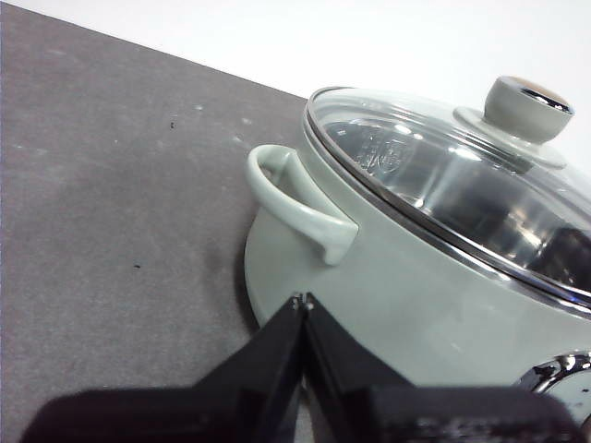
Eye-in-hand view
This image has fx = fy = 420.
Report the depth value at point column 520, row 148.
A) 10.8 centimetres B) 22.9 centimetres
B
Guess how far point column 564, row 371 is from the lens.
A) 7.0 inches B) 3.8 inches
A
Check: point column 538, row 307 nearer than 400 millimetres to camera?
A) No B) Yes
B
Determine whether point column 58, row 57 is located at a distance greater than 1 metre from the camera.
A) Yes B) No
B
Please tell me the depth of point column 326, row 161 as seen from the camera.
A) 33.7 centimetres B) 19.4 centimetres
B
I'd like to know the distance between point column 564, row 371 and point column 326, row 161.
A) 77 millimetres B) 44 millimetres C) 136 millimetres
C
